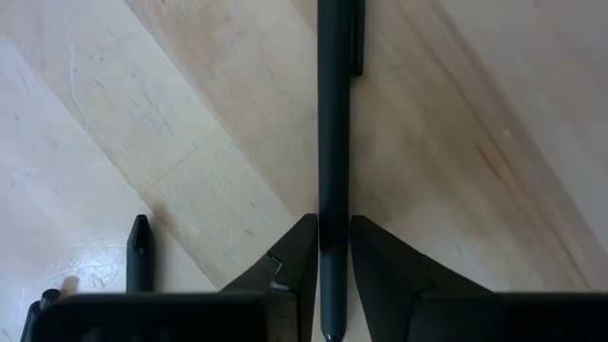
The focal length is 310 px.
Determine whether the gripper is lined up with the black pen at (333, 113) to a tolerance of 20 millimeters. nope
